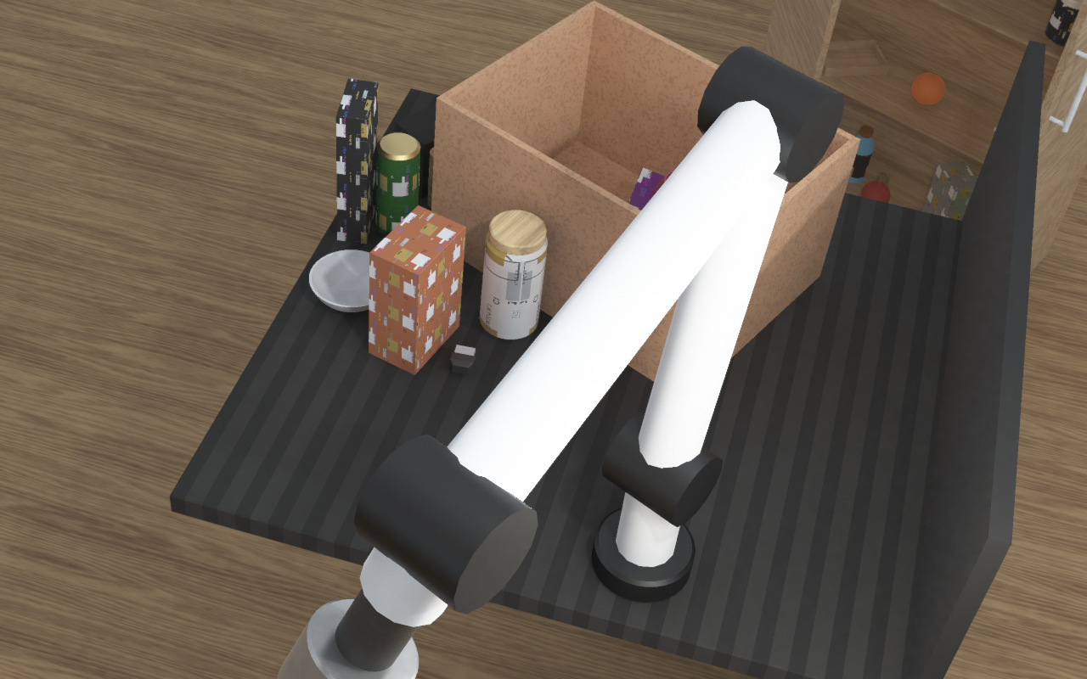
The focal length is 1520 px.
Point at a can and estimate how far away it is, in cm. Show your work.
Pixel: (396, 179)
Edges: (377, 183), (419, 184)
Size in pixels = √((419 - 377)² + (184 - 183)²) = 42 px
True size ≈ 5.2 cm
Depth = focal length × true size / size in pixels = 1520 × 5.2 / 42 = 188.2 cm
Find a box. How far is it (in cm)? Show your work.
Pixel: (415, 288)
Edges: (408, 371), (420, 206)
Size in pixels = √((420 - 408)² + (371 - 206)²) = 165 px
True size ≈ 19.1 cm
Depth = focal length × true size / size in pixels = 1520 × 19.1 / 165 = 176.0 cm
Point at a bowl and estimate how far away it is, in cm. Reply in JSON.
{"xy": [342, 280], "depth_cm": 184.9}
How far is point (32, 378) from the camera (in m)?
2.796
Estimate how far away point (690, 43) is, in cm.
375.7
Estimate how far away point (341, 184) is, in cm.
183.9
